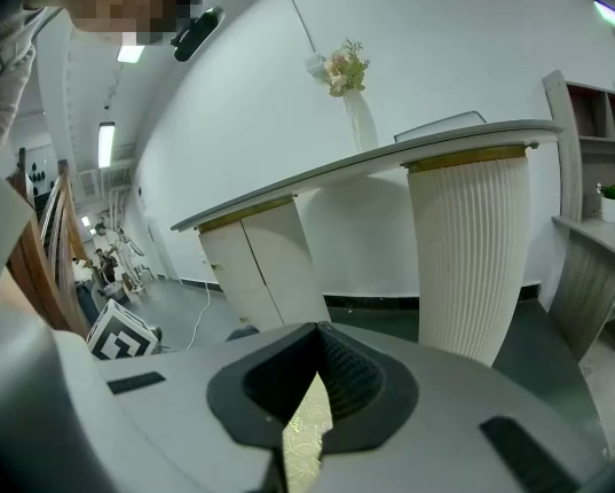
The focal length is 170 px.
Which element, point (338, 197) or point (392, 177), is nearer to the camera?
point (392, 177)

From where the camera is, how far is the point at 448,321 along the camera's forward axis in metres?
0.336

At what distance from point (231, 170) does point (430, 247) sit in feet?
3.990

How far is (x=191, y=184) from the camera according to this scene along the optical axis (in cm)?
139.7

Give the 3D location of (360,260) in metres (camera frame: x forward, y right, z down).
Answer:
(0.893, 0.278, 0.077)

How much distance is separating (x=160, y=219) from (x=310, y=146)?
255.3cm

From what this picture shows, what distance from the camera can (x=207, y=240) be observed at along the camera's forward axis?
522 mm

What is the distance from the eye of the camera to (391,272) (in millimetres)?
832

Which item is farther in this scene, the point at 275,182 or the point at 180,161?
the point at 180,161

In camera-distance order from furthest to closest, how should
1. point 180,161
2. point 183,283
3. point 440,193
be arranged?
point 183,283 → point 180,161 → point 440,193

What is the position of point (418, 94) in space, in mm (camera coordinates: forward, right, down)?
(479, 441, -612)

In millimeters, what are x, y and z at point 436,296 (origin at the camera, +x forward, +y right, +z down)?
(356, 315, 125)

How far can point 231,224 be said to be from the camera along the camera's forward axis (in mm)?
494

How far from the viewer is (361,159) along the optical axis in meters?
0.252

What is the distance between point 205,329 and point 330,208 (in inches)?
53.92

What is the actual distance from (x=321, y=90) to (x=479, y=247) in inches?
34.84

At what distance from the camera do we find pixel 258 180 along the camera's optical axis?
3.321 feet

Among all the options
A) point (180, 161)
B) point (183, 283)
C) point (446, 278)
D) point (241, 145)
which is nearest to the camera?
point (446, 278)

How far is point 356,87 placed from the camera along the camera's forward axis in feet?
1.233

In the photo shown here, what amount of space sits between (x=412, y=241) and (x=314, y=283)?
49.3 cm

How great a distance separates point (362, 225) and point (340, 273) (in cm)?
31.6

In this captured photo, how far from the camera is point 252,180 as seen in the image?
40.76 inches

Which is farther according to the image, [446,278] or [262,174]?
[262,174]
